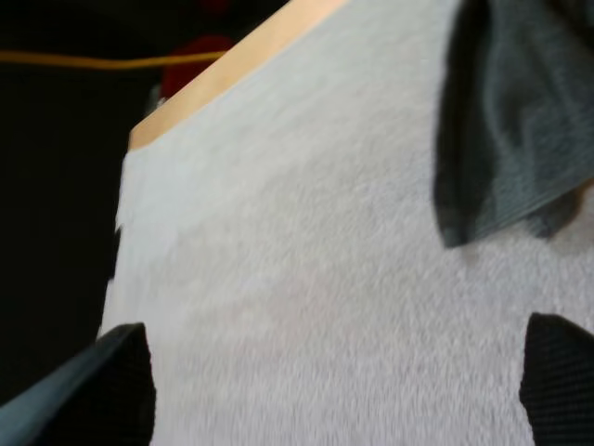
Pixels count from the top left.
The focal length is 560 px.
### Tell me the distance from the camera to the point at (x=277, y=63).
22.4 in

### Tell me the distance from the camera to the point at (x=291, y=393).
17.3 in

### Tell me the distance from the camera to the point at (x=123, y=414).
3.6 in

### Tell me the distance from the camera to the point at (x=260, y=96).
23.0 in

